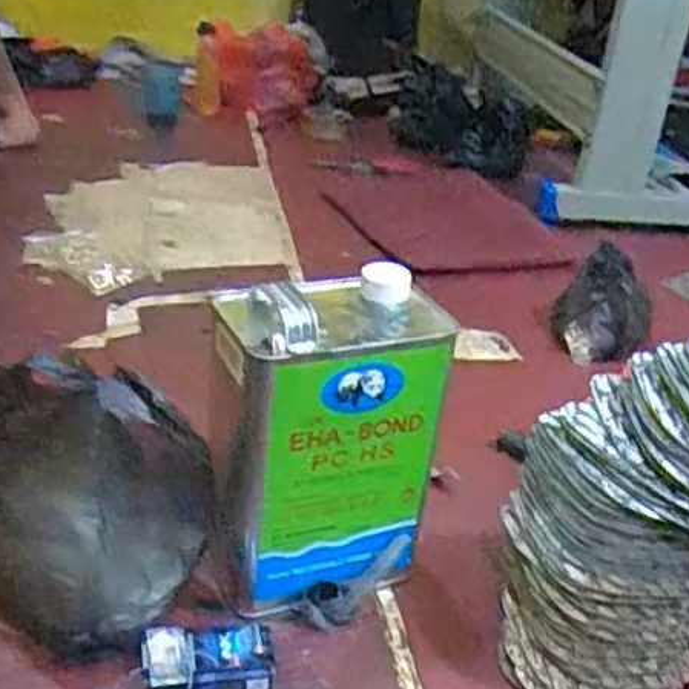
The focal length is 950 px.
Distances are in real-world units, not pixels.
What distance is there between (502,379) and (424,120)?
1.453 m

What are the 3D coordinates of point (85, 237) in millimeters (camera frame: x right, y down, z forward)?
(-412, -169, 1525)

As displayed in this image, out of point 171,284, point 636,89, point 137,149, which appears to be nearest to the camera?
point 171,284

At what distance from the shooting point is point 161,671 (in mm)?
684

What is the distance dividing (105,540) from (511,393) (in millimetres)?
707

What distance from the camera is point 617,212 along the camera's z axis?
5.962ft

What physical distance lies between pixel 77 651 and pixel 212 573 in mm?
138

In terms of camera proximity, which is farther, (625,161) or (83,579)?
(625,161)

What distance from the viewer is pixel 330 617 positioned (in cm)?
77.5

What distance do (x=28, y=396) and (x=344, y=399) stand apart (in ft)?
0.766

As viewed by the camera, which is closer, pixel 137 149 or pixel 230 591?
pixel 230 591

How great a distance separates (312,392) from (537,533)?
21.6 cm

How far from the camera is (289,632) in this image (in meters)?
0.752

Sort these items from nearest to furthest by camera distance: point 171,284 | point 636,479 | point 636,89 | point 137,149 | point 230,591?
1. point 636,479
2. point 230,591
3. point 171,284
4. point 636,89
5. point 137,149

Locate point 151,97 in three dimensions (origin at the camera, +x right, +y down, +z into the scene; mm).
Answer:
(-530, -671, 2669)

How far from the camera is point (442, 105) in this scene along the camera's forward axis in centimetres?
251.1

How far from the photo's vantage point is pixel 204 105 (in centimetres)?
282.6

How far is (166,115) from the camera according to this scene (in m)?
2.631

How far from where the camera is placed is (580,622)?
0.689 m

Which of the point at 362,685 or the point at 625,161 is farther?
the point at 625,161

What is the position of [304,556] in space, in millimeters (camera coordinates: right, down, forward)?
(-33, 173, 766)

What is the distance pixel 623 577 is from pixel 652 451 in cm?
10.1

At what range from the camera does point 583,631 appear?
2.265 feet
